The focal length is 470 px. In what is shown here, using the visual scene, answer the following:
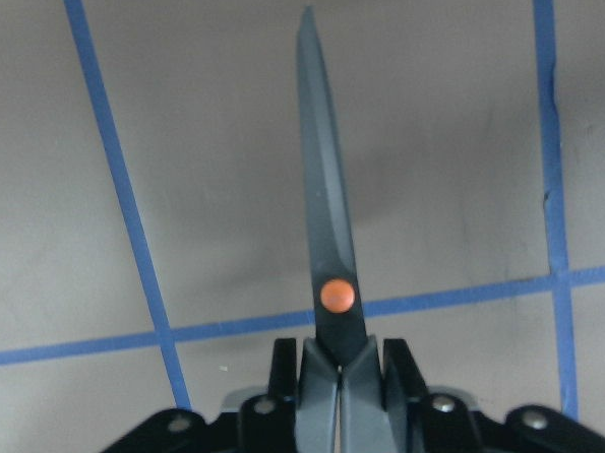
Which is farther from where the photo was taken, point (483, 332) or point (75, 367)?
point (75, 367)

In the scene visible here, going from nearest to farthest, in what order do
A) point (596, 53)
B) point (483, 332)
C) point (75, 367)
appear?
point (596, 53)
point (483, 332)
point (75, 367)

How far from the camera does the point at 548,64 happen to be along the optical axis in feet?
0.812

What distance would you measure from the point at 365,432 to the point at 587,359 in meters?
0.208

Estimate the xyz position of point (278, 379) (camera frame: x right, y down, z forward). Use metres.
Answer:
(-0.007, 0.043, 0.132)

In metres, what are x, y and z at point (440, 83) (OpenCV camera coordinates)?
(0.074, -0.077, 0.254)

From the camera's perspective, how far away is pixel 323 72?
0.137 m

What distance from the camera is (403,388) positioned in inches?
5.03

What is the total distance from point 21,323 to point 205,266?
13.2 cm

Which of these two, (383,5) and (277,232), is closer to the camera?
(383,5)

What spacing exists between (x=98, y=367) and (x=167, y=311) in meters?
0.065

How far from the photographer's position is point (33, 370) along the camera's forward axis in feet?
1.032

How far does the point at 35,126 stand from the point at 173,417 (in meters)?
0.236

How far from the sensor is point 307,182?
140mm

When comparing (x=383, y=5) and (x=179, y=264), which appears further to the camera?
(x=179, y=264)

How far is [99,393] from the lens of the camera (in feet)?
1.032

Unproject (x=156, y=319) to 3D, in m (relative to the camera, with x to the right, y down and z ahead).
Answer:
(-0.093, 0.059, 0.299)

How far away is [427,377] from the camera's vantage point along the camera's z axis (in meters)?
0.293

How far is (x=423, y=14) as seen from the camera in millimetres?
247

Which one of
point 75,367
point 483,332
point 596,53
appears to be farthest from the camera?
point 75,367

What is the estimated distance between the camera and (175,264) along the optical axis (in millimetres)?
289

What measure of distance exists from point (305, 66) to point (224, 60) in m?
0.137

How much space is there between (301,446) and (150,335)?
0.611 ft
